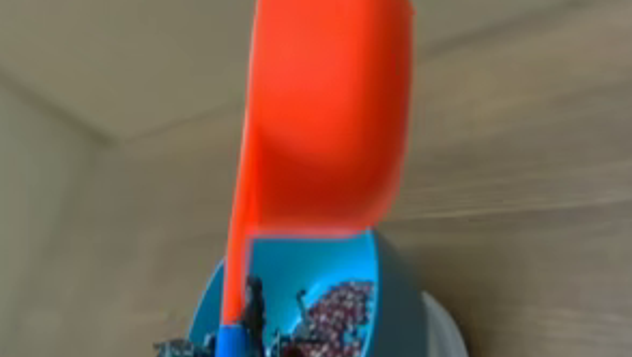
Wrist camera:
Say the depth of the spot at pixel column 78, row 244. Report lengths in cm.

About 100.9 cm.

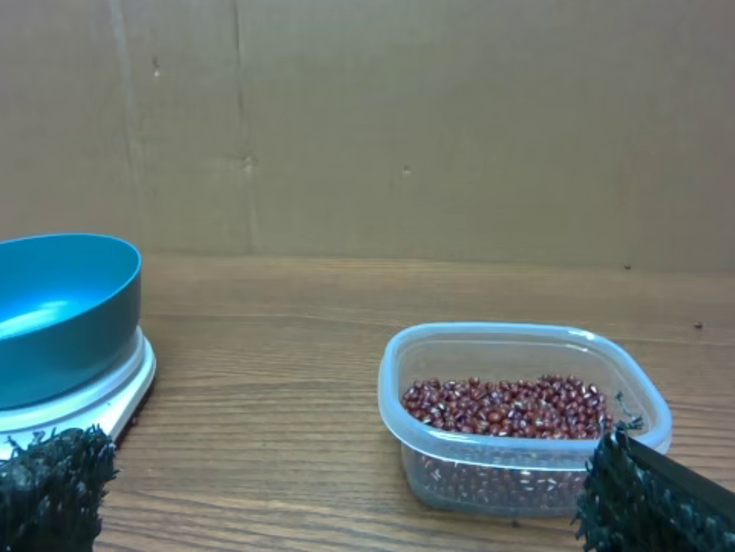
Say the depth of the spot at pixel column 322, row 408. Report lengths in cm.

About 38.0 cm.

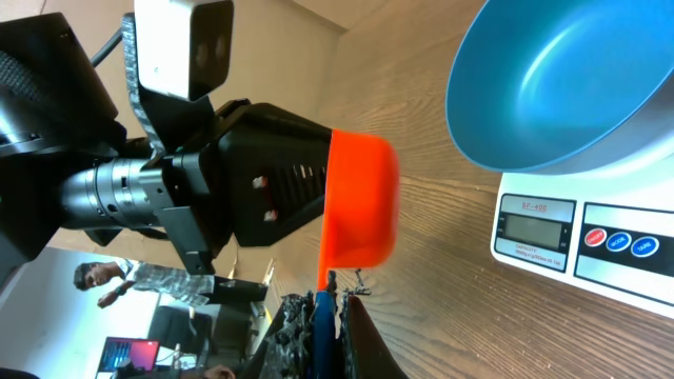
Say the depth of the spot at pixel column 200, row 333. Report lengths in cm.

About 304.8 cm.

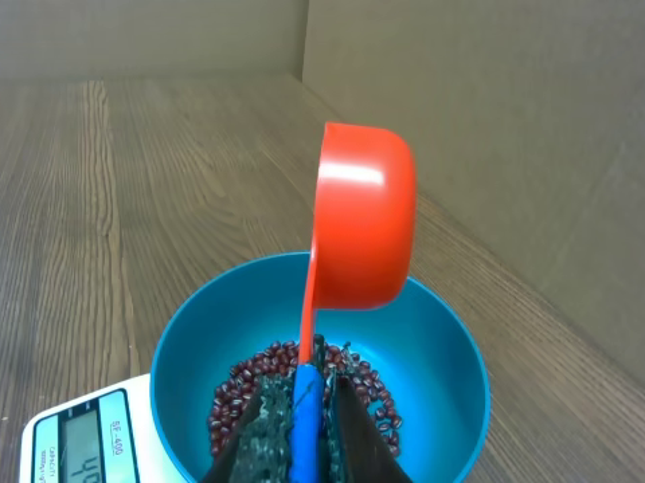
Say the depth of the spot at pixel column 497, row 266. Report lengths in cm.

About 46.8 cm.

